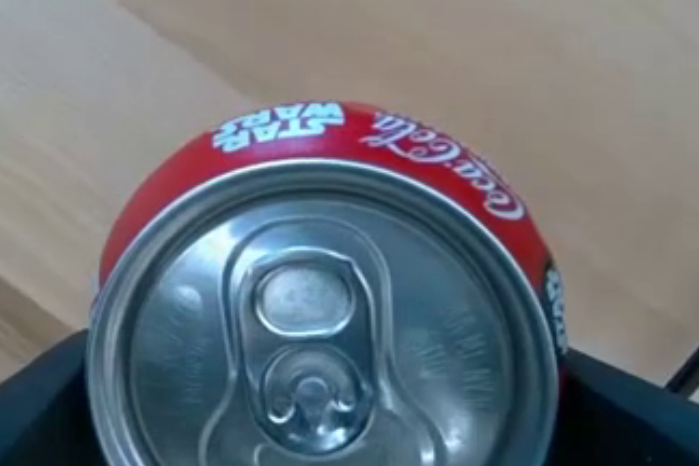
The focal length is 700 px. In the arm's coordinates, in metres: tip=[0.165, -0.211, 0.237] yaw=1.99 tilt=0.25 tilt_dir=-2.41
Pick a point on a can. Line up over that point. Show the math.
Can: at (329, 341)
Spot straight below the gripper: (336, 363)
Offset right in the image ≈ -0.001 m
Offset up in the image ≈ 0.010 m
Image right, in the arm's axes = (cos(yaw), sin(yaw)) = (cos(1.99), sin(1.99)) = (-0.407, 0.913)
Image up, in the arm's axes = (-sin(yaw), cos(yaw)) = (-0.913, -0.407)
Move = offset right * image right + offset up * image up = -0.001 * (-0.407, 0.913) + 0.010 * (-0.913, -0.407) = (-0.009, -0.005) m
Target = tip + move = (0.165, -0.211) + (-0.009, -0.005) = (0.156, -0.216) m
Length of the move = sqrt((-0.009)^2 + (-0.005)^2) = 0.010 m
Lined up before moving (within 0.02 m)? 0.010 < 0.02, so yes
